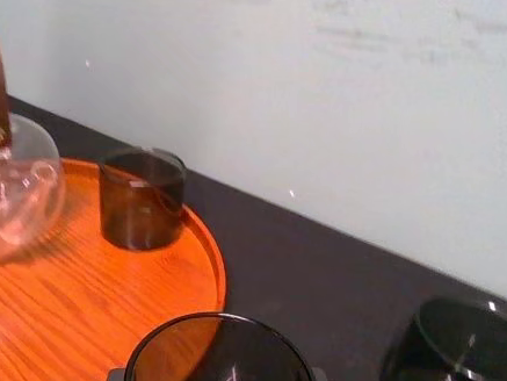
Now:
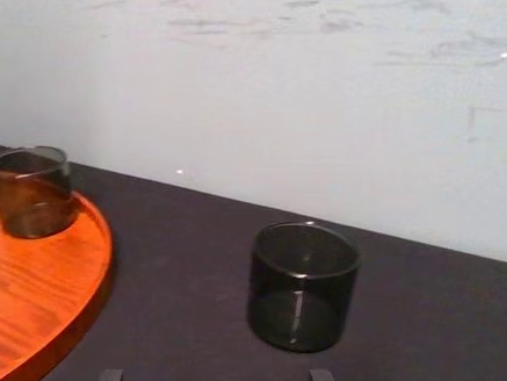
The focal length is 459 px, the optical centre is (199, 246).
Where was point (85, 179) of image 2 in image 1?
[188, 186]
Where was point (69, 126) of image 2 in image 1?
[176, 123]
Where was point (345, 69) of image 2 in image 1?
out of view
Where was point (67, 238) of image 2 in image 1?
[172, 257]
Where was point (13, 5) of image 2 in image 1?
out of view
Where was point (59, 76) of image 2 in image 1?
[177, 69]
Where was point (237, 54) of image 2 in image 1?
[394, 75]
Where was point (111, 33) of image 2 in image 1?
[247, 31]
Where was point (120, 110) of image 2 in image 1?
[238, 117]
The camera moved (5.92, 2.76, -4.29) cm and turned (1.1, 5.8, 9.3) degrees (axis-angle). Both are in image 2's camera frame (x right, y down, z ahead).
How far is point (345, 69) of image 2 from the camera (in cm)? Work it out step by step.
Same point in image 1: out of view, so can't triangulate
Depth by eye ≈ 38.0 cm
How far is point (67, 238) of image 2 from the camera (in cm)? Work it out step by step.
Same point in image 1: (172, 257)
Lens distortion: small
With the camera's turn undone = (172, 257) rotated by (-1.1, -5.8, -9.3) degrees = (128, 274)
Parallax in x = 128 - 67 = 61 px
Pixels from centre = 128 - 199 = -71 px
Depth = (focal length * move right - pixels from centre * move ahead) / parallax = (459 * 5.92 - (-71) * (-4.29)) / 61 = (2717.28 - 304.59) / 61 = 2412.69 / 61 = 39.6 cm
